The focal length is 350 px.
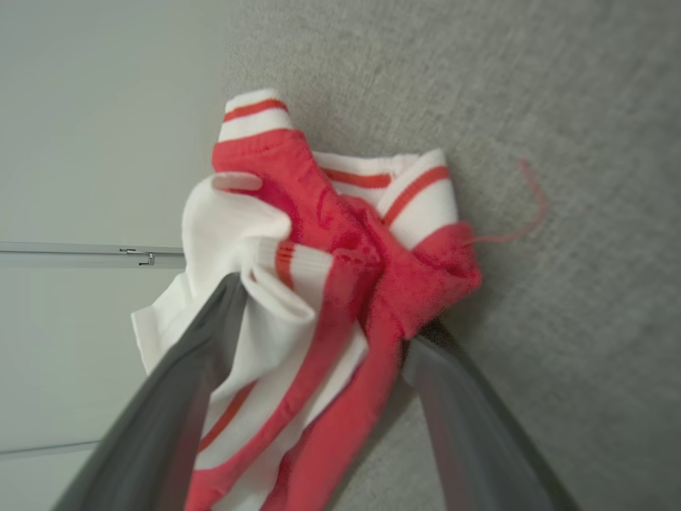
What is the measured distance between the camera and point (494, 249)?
7.5 cm

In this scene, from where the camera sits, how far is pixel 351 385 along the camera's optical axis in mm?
104

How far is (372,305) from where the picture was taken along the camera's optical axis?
0.090m

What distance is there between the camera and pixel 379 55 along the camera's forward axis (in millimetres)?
86

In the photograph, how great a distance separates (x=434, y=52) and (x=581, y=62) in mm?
28

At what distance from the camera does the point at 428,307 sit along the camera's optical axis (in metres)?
0.077

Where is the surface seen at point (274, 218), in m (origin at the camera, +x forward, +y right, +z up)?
(0.105, -0.020, 0.011)

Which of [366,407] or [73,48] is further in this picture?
[73,48]

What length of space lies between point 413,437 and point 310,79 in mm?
111

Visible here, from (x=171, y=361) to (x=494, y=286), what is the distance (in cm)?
6.9

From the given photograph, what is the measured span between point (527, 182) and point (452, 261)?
0.064ft

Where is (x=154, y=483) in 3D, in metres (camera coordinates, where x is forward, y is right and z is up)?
(0.053, -0.030, -0.037)

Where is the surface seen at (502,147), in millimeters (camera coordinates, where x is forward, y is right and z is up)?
(69, 30, 20)

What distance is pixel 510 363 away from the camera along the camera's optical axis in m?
0.078

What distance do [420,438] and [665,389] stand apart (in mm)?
58

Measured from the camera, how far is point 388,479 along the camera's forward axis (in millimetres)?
115

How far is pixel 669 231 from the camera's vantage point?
56mm

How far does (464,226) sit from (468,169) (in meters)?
0.012

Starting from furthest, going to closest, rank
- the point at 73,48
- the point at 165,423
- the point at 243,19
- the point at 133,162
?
the point at 133,162
the point at 73,48
the point at 243,19
the point at 165,423

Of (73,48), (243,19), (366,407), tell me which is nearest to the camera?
(366,407)

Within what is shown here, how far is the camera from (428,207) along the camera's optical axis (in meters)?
0.075

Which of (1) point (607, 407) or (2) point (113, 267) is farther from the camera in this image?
(2) point (113, 267)

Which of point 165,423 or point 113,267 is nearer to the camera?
point 165,423
